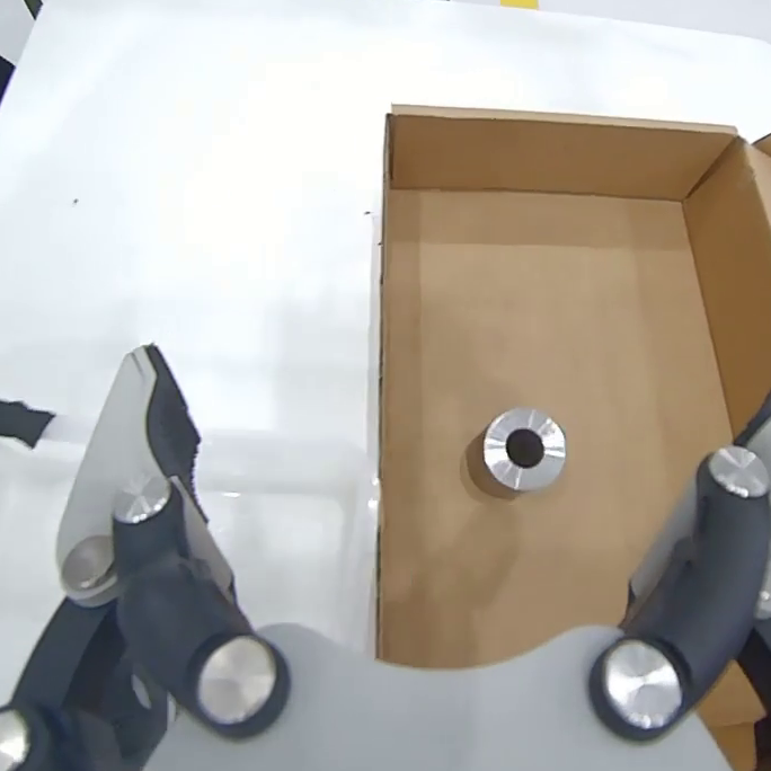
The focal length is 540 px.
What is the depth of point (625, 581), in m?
0.269
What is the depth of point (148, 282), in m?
0.305
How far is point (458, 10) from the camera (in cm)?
41.4
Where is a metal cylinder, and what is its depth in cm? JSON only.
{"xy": [524, 446], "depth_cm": 24.8}
